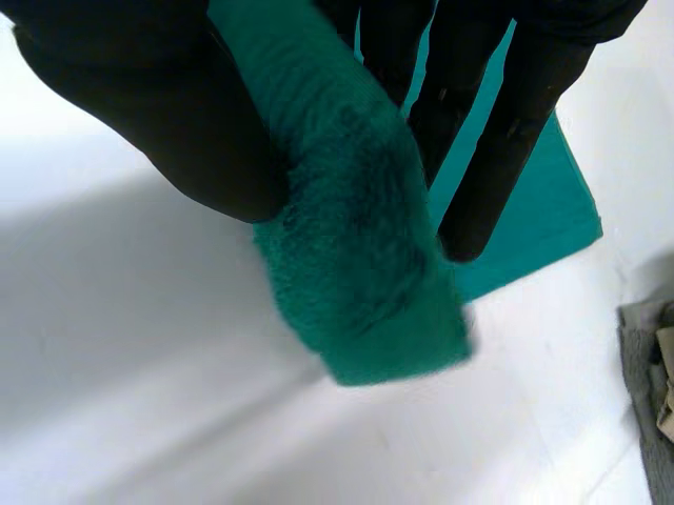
Let me know the depth of point (198,284). Use cm.

20.3cm

Give me the depth of point (409,432). Use cm.

23.5cm

What's the depth to point (67,200)? Use cm.

18.7cm

Depth difference? point (654,65) vs. point (140,326). Use cm.

26.5cm

Point (640,134) and point (358,427): which is further from the camera?

point (640,134)

How far is point (358,427) to point (67,200)? Use cm.

18.3cm

